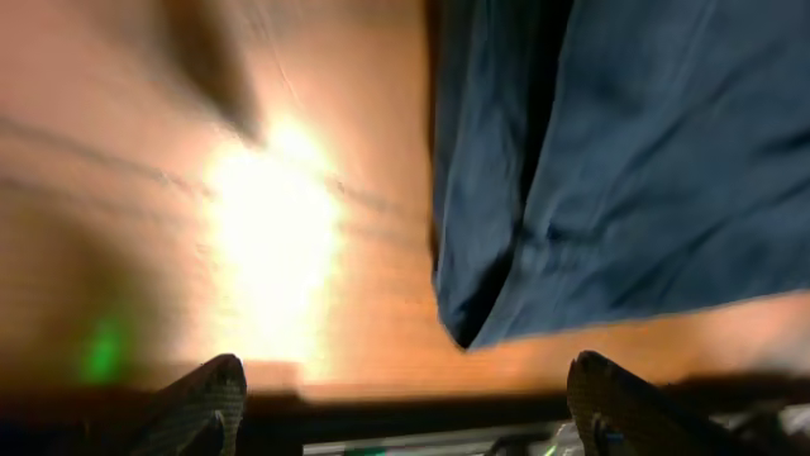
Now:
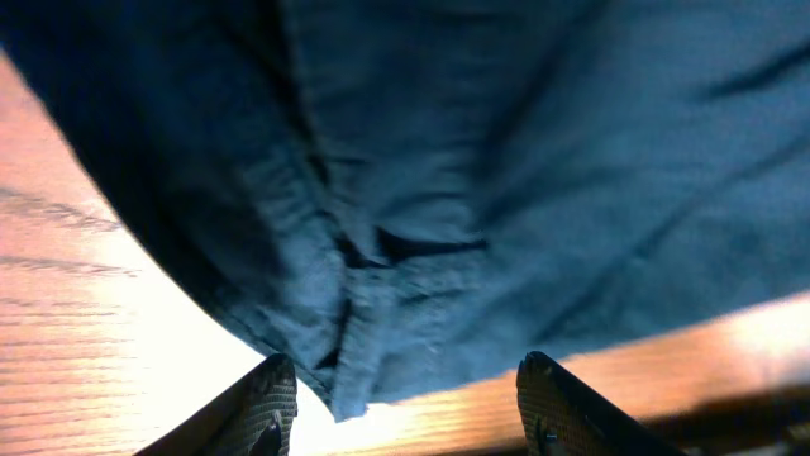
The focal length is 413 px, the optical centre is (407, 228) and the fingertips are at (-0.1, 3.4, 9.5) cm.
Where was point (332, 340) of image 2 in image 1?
[476, 289]
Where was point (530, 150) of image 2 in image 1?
[645, 176]
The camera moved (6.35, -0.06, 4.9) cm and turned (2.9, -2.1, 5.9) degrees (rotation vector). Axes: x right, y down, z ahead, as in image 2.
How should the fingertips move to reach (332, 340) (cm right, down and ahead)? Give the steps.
Same point in image 1: (476, 289)
Lens distortion: small
Without the rotation = (476, 289) rotated by (-2.9, 2.1, -5.9) degrees = (499, 303)
Parallax in x = 499 - 332 = 167 px
Pixels from centre = 499 - 407 = 92 px
Depth = (focal length * move right - pixels from centre * move ahead) / parallax = (413 * 6.35 - 92 * 4.9) / 167 = (2622.55 - 450.8) / 167 = 2171.75 / 167 = 13.0 cm
Right of the camera = (x - centre x) * depth / focal length = (332 - 407) * 13.0 / 413 = -2.4 cm
Down from the camera = (y - centre y) * depth / focal length = (340 - 228) * 13.0 / 413 = 3.5 cm
Offset = (right, down, depth) - fingertips = (-2.4, 3.5, 13.0) - (-0.1, 3.4, 9.5) = (-2.3, 0.1, 3.5) cm
Between the fingers? no
